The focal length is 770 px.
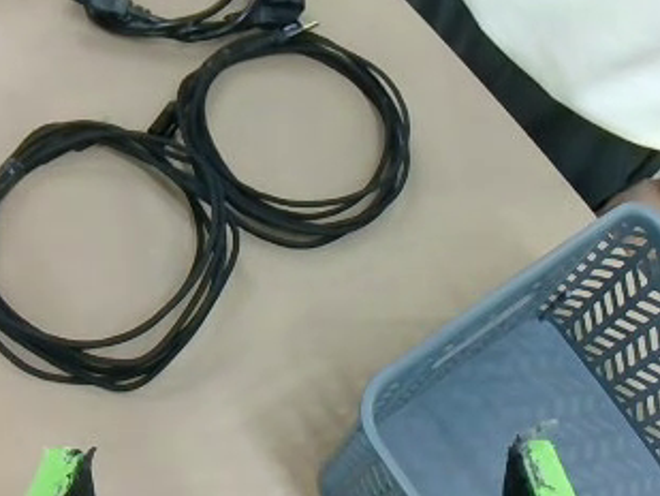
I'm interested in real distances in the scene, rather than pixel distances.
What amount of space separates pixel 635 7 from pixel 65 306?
439 mm

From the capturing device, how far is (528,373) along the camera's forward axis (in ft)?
1.592

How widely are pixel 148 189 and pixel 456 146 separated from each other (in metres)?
0.228

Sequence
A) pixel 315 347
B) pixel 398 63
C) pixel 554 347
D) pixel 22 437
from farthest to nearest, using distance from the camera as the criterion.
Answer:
pixel 398 63, pixel 554 347, pixel 315 347, pixel 22 437

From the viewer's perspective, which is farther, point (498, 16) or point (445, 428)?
point (498, 16)

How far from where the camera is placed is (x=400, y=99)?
547mm

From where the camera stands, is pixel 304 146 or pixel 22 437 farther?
pixel 304 146

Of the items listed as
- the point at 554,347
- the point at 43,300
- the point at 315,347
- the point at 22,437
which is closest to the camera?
the point at 22,437

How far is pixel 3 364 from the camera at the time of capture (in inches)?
15.86

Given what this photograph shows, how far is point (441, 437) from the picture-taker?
45.0 cm

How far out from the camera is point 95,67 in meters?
0.515

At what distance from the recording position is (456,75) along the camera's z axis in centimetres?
59.6

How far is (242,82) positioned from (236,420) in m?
0.245

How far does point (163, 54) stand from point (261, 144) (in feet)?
0.335

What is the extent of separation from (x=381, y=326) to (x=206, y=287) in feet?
0.366

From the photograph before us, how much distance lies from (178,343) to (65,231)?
10.5 cm

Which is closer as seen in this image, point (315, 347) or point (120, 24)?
point (315, 347)

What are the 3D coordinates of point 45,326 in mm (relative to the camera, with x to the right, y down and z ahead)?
(-163, 45, 421)

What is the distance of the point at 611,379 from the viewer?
0.484m

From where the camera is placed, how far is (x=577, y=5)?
54.6cm

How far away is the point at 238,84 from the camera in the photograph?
0.538 metres

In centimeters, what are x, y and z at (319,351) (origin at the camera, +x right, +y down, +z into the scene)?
(-0.6, 6.2, 45.9)

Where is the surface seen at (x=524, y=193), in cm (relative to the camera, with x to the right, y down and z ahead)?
(14.4, -4.0, 55.7)
